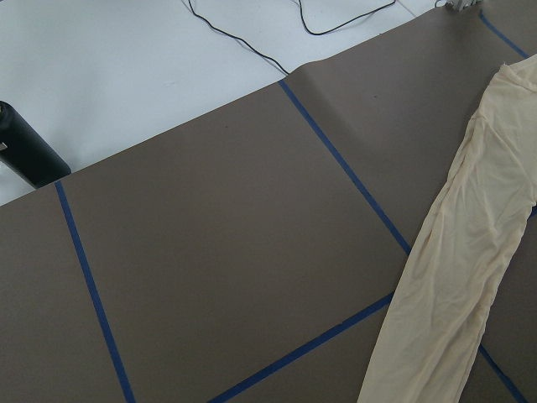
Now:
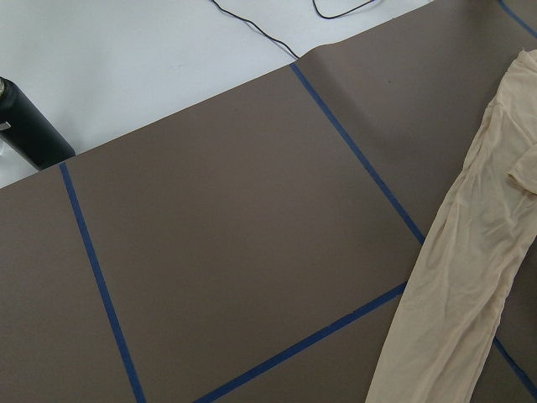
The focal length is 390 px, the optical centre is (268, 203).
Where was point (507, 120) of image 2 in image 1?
[489, 132]
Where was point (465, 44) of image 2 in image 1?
[448, 59]
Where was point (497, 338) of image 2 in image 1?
[482, 346]
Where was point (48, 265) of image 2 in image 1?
[44, 282]
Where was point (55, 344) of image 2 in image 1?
[51, 359]
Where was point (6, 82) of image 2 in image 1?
[2, 104]
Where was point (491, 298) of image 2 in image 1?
[476, 306]
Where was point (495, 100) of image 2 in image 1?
[477, 113]
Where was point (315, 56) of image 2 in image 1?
[303, 73]
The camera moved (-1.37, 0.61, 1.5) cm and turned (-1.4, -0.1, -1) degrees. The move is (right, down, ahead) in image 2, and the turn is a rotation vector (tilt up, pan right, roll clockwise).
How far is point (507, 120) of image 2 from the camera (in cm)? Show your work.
Same point in image 1: (489, 132)
Lens distortion: small
Without the rotation = (489, 132) rotated by (1.4, 0.1, 1) degrees = (492, 126)
Disparity in x = 492 - 507 = -15 px
Pixels from centre = 492 - 268 = 224 px
Depth = (focal length · move right - pixels from centre · move ahead) / disparity = (390 · (-1.37) - 224 · 1.5) / (-15) = (-534.3 - 336) / (-15) = -870.3 / (-15) = 58.0 cm
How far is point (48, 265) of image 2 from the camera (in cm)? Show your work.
Same point in image 1: (44, 282)
Lens distortion: small
Without the rotation = (44, 282) rotated by (1.4, 0.1, 1) degrees = (45, 268)
Disparity in x = 45 - 48 = -3 px, too small to triangulate
Depth ≈ 52.4 cm
